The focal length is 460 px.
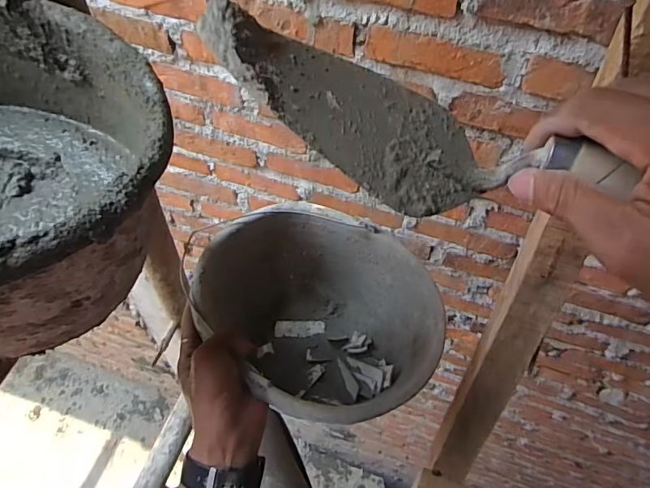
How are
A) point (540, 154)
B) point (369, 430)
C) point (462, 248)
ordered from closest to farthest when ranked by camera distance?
point (540, 154)
point (462, 248)
point (369, 430)

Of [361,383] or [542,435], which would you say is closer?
[361,383]

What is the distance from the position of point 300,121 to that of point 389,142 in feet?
0.165

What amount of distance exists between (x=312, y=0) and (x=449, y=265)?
0.594m

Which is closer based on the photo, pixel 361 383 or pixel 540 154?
pixel 540 154

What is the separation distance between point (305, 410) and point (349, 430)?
6.490 feet

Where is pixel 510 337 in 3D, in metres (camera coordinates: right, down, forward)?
(0.182, 0.092, 0.457)

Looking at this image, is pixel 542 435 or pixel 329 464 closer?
pixel 542 435

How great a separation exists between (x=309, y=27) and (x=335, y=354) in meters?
0.461

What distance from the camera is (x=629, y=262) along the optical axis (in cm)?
18.2

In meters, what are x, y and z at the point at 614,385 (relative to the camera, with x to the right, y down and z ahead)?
(0.727, 0.355, 1.166)

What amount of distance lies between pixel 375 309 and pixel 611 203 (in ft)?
1.335

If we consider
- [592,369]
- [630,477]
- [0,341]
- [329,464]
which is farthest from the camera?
[329,464]

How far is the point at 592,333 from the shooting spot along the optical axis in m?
1.031

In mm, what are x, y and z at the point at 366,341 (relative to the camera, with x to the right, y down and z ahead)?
(50, 116, 552)

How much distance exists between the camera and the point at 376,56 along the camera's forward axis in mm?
675

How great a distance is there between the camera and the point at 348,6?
2.134 feet

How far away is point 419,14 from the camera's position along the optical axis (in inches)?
24.56

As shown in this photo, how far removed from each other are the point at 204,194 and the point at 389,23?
612 millimetres

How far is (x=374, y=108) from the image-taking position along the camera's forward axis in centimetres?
26.2

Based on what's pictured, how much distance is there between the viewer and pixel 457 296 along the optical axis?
3.504 ft

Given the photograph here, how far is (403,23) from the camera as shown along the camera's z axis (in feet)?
2.077

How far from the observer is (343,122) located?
24.9 cm
